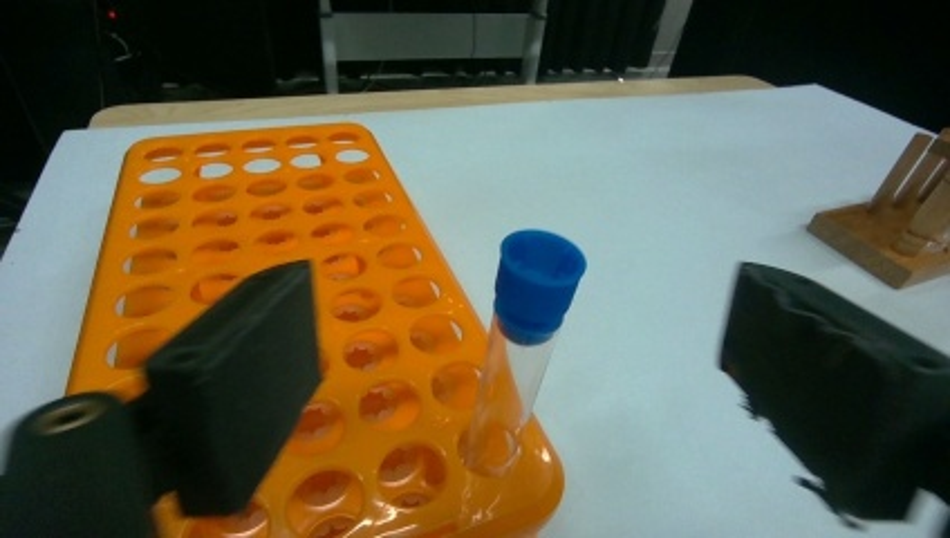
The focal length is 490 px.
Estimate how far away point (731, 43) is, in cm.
132.7
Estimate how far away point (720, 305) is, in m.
0.269
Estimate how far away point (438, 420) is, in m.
0.141
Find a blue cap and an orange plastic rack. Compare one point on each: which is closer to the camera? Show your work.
Blue cap: pixel (543, 265), depth ≈ 9.3 cm
Orange plastic rack: pixel (243, 200), depth ≈ 21.7 cm
Depths: 9.3 < 21.7
Closer to the camera: blue cap
